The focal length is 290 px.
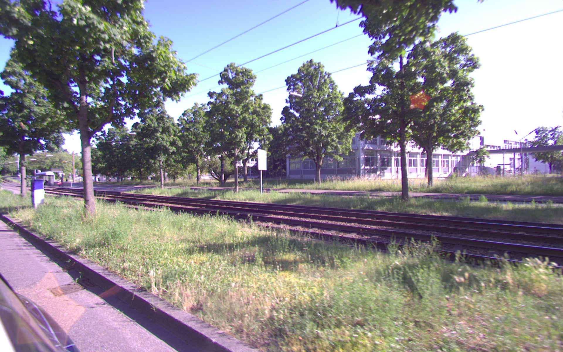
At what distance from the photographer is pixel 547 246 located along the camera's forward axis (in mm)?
6492

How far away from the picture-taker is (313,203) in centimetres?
1558

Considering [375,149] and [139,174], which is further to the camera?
[139,174]

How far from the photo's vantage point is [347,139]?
30.6 m

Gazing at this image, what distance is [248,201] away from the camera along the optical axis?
1841 cm

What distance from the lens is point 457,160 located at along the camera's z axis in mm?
56165

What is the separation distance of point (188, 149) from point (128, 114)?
128ft

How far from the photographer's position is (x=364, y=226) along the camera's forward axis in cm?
955

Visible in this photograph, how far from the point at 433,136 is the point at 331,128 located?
1056 centimetres

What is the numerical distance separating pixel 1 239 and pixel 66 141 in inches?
572

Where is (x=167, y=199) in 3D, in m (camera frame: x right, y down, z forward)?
(-8.44, 1.83, 22.53)

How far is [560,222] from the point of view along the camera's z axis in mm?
8847

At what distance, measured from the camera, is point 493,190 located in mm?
20704

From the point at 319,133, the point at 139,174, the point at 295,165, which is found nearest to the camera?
the point at 319,133

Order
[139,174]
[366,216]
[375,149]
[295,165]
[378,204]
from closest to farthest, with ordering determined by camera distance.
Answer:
1. [366,216]
2. [378,204]
3. [375,149]
4. [295,165]
5. [139,174]

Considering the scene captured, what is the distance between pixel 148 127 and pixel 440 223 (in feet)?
82.3

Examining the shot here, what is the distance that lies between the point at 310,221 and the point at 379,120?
695cm

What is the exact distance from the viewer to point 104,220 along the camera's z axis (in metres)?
7.79

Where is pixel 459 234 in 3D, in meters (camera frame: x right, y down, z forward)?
(4.86, 1.55, 7.81)

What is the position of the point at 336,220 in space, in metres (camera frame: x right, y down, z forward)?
(2.22, 1.65, 11.00)

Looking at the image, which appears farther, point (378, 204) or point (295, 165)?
point (295, 165)

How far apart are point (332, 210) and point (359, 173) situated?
2820 cm

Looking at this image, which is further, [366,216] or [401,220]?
[366,216]
